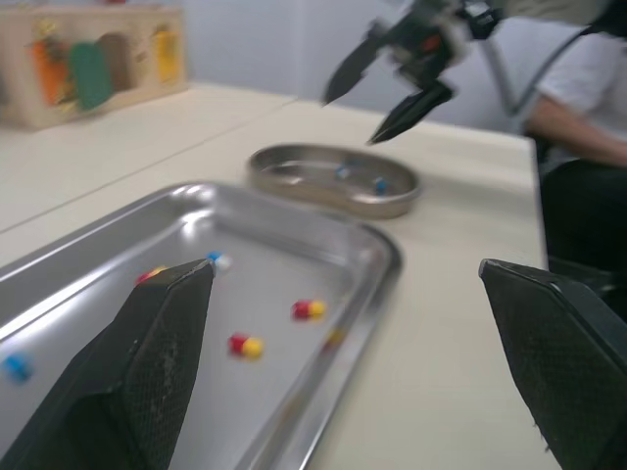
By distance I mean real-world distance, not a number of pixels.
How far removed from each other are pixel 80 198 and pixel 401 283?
29.0cm

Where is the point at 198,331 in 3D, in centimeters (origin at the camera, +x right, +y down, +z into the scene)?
(-2.8, 2.2, 8.8)

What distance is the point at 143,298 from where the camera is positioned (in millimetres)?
72

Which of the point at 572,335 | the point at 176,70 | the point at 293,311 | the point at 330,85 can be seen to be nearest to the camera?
the point at 572,335

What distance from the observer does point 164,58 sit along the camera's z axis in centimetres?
63.1

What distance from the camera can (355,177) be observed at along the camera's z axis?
408mm

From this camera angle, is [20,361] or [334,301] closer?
[20,361]

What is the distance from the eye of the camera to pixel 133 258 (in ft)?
0.909

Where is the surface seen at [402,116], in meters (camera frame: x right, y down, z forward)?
(0.076, -0.109, 0.349)

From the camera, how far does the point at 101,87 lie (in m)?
0.527

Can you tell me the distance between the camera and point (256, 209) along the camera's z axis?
1.040ft

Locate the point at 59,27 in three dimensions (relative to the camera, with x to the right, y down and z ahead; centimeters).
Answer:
(-32.4, -26.0, 47.4)

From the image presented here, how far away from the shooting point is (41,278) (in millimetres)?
232

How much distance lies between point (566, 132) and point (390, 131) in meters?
0.746

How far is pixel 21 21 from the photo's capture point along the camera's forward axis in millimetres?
438

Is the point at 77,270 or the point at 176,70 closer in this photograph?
the point at 77,270

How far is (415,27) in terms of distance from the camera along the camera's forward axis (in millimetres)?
299

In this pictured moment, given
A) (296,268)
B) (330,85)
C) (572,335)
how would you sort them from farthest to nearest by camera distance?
(330,85)
(296,268)
(572,335)

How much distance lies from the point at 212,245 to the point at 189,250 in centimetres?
1.7

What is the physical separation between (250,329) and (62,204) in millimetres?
227

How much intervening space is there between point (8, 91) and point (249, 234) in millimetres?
401

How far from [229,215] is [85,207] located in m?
0.127

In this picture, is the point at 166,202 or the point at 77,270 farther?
the point at 166,202
